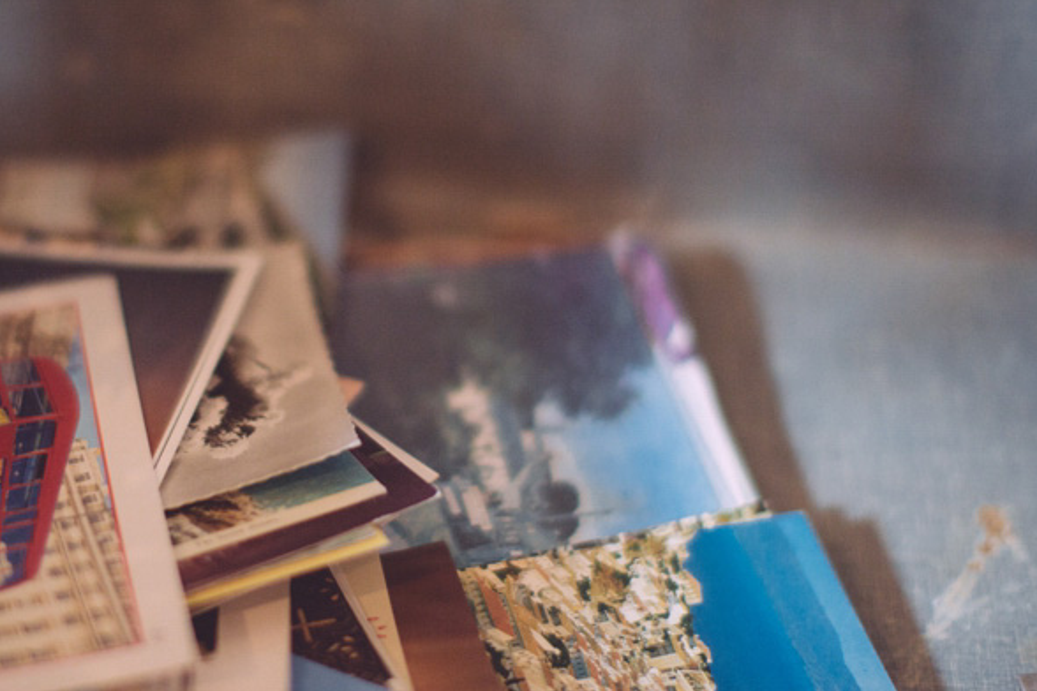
Question: Depth to the blue postcard at (524, 401), please.
Answer: Its depth is about 53.2cm.

Question: Please report the distance between the lens and the point at (261, 81).
Answer: It's about 59.3cm away.

Question: quick q: the point at (238, 619) under 25cm from the cam? True or false?
Answer: false

Question: What's the range from the camera to the point at (732, 113)?
Answer: Roughly 57.9cm.

Question: How much distance separates the camera from the point at (623, 215)?
Answer: 61.3cm.

